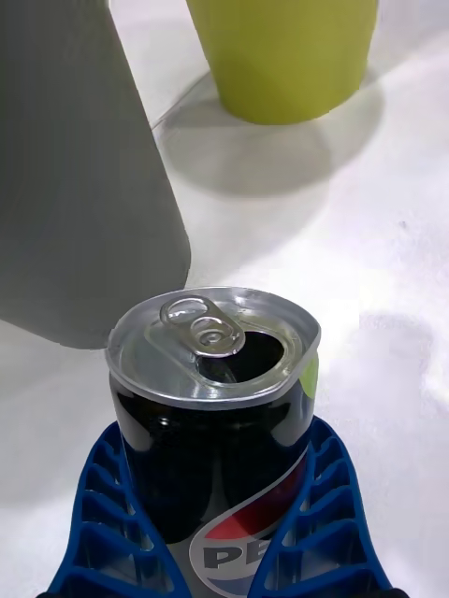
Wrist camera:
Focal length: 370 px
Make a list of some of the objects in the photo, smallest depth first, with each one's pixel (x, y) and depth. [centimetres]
1. gray container: [92, 229], 19.1 cm
2. yellow-green cup: [271, 62], 31.0 cm

